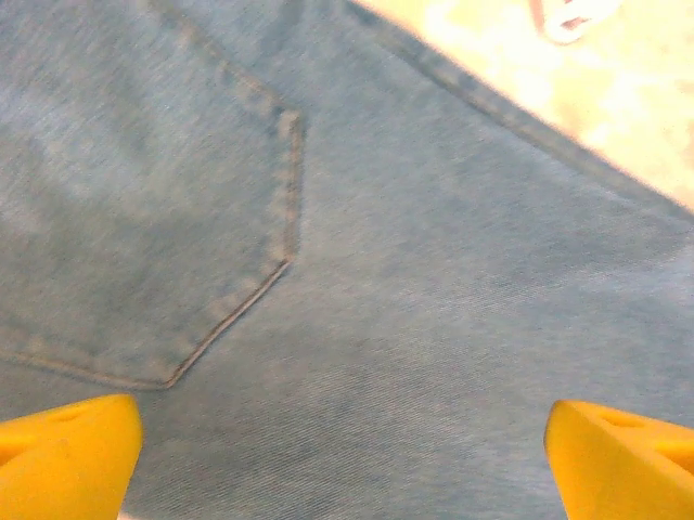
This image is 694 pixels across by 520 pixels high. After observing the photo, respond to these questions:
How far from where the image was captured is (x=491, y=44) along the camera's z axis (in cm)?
26.9

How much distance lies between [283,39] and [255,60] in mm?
21

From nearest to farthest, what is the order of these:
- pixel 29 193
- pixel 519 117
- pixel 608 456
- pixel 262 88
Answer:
pixel 608 456 → pixel 29 193 → pixel 262 88 → pixel 519 117

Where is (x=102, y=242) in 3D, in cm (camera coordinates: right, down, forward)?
(-10.6, -1.0, 18.9)

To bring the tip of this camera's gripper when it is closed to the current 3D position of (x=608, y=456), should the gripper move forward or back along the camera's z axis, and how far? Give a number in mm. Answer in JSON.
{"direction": "back", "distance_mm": 20}

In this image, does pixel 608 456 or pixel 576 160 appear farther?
pixel 576 160

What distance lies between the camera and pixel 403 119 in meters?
0.24

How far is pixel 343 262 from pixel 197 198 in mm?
78

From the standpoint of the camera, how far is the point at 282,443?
200 millimetres

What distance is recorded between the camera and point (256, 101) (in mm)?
218

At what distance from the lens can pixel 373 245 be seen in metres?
0.23

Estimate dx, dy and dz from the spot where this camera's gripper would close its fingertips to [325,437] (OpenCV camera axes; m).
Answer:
(-0.008, 0.050, 0.113)

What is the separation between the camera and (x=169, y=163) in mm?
202

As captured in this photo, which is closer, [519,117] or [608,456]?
[608,456]

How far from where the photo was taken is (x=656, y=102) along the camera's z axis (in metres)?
0.31

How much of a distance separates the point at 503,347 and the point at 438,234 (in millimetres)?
75

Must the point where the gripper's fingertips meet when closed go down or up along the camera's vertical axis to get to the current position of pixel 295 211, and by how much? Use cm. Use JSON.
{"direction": "up", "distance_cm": 6.1}

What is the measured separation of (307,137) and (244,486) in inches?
6.82

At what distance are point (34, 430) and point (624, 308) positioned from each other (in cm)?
31.1

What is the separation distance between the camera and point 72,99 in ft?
0.63

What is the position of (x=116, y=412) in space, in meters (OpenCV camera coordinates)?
(-0.045, 0.030, 0.086)

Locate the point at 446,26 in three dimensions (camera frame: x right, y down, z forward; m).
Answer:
(0.065, -0.146, 0.260)

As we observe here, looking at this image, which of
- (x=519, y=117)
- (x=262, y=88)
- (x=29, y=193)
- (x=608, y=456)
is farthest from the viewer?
(x=519, y=117)

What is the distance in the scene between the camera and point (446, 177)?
0.25 m

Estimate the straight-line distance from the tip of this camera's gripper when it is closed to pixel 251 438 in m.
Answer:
0.12

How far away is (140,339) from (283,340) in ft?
0.21

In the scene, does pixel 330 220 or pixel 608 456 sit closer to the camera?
pixel 608 456
